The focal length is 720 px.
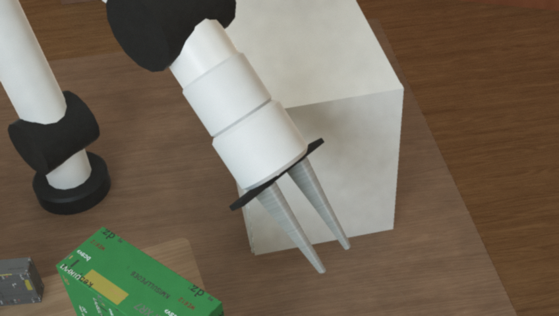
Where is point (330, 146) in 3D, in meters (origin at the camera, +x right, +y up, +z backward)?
(0.064, 0.014, -0.900)

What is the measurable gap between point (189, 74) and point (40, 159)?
1.343 feet

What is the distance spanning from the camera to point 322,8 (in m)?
1.000

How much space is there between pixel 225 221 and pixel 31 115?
310 mm

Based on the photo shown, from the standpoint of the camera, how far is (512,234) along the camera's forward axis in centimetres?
220.9

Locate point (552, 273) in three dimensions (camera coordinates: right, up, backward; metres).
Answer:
(0.789, -0.335, -2.095)

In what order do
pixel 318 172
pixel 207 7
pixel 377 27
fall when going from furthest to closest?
1. pixel 377 27
2. pixel 318 172
3. pixel 207 7

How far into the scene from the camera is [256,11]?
1005 mm

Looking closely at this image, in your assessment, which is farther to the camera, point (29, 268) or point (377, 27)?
point (377, 27)

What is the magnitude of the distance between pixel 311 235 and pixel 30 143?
408mm

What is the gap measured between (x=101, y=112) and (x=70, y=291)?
1.835ft

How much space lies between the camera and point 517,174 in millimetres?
2396

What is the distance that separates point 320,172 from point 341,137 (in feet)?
0.197

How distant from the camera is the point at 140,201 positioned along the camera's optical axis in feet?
3.609

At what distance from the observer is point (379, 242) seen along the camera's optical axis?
1.015 m

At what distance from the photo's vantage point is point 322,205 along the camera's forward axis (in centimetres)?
74.5

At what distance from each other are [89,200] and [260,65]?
359 millimetres

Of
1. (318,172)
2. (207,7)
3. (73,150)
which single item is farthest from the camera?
(73,150)

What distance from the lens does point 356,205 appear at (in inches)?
38.71

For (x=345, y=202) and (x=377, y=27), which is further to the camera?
(x=377, y=27)

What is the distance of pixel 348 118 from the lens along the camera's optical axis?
2.868ft

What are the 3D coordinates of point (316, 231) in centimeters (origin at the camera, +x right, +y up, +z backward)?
(5.2, -10.2, -100.2)

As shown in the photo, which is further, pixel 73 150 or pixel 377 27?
pixel 377 27
